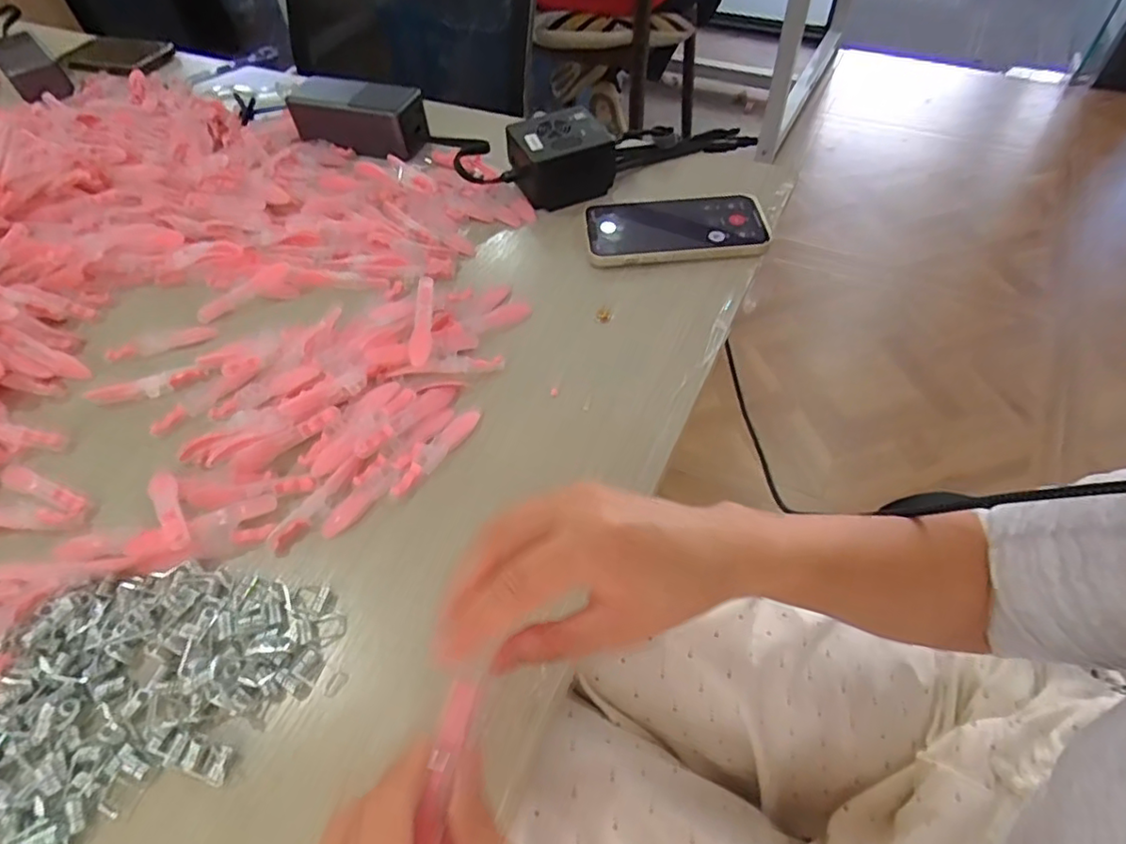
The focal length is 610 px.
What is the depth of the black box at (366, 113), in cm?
59.3
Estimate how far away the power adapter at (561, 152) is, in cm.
53.5
